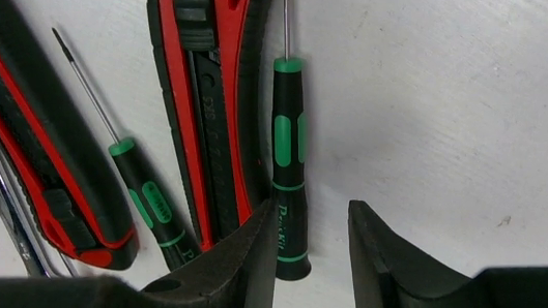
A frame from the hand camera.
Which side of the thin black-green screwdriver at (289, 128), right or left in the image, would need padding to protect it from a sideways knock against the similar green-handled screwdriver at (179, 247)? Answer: left
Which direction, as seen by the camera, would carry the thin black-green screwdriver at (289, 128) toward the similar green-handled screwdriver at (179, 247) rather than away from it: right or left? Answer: left
